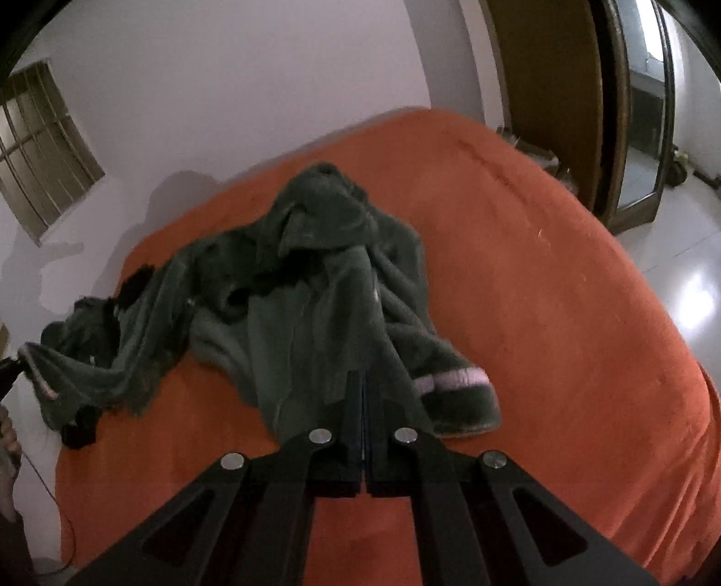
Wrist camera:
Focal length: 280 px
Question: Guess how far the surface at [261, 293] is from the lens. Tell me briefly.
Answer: The surface at [261, 293] appears at a camera distance of 17.8 inches.

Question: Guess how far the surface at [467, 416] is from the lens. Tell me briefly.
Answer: The surface at [467, 416] appears at a camera distance of 9.4 inches.

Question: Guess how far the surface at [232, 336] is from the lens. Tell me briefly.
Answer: The surface at [232, 336] appears at a camera distance of 16.3 inches.

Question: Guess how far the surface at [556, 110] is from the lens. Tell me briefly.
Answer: The surface at [556, 110] appears at a camera distance of 28.2 inches.

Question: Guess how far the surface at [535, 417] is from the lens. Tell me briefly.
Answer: The surface at [535, 417] appears at a camera distance of 9.2 inches.

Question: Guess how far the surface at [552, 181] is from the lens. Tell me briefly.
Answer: The surface at [552, 181] appears at a camera distance of 17.0 inches.

